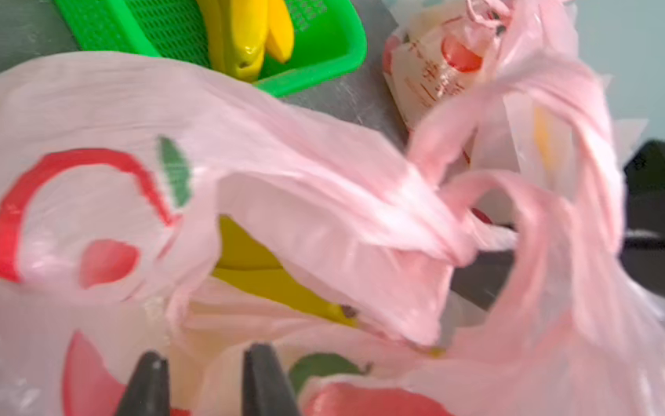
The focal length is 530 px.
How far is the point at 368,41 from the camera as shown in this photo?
71.3cm

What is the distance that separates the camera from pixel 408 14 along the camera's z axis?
85.6 centimetres

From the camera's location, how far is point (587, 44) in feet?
2.41

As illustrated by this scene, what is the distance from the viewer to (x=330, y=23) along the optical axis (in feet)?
1.62

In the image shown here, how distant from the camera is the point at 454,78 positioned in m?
0.59
